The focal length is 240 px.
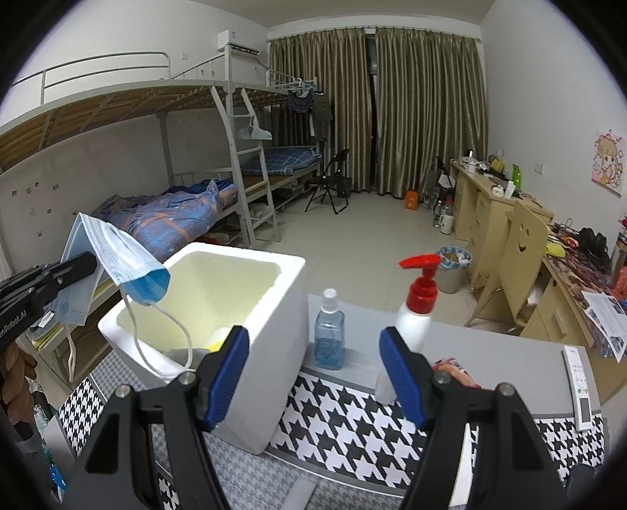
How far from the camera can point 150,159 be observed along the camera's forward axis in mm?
1813

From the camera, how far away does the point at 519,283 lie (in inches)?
28.90

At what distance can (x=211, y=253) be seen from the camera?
0.910ft

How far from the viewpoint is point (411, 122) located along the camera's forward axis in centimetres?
273.2

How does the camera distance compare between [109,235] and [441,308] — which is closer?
[109,235]

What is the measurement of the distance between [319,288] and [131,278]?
1.58 meters

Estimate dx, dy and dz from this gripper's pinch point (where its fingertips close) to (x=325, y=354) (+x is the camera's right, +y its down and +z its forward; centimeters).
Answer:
(1.4, 7.8, 17.2)

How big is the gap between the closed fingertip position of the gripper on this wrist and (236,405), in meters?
0.09

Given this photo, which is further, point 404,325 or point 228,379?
point 404,325

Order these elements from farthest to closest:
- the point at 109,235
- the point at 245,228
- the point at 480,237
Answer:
the point at 245,228, the point at 480,237, the point at 109,235

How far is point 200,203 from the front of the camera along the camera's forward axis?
1.38m

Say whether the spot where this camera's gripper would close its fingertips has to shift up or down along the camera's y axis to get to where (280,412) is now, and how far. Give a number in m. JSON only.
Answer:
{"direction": "down", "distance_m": 0.136}

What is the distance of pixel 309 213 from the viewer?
2876 millimetres

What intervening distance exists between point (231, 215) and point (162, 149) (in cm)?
109.2

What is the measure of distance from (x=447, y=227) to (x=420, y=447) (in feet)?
8.47

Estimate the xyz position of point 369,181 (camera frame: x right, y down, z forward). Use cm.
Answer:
(88.6, -136.8, 358.7)

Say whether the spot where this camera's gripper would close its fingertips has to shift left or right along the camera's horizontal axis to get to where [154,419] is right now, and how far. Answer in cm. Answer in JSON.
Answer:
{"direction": "left", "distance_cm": 5.7}

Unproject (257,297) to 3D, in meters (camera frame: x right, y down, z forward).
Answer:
(-0.068, 0.036, 0.283)

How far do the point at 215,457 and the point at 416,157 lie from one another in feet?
12.16

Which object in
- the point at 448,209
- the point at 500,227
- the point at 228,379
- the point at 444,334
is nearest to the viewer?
the point at 228,379

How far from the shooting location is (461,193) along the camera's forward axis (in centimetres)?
207.5

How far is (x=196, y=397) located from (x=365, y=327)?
33.9cm

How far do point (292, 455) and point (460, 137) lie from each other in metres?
3.73

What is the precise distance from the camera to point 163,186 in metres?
2.06

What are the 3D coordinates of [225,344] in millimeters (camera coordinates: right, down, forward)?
(-39, 34, 97)

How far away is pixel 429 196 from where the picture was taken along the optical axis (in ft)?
9.52

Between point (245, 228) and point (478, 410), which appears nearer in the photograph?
point (478, 410)
